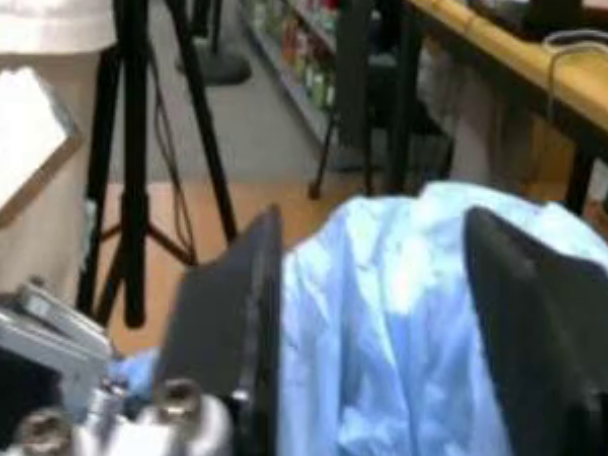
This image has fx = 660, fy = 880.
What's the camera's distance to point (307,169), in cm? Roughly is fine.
around 271 centimetres
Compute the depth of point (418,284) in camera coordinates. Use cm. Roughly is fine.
around 22 centimetres
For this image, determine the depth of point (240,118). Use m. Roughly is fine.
around 3.08 metres
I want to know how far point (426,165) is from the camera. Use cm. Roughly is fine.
around 212 centimetres
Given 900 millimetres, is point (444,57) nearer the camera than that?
no
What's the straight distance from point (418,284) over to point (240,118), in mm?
around 2899 millimetres
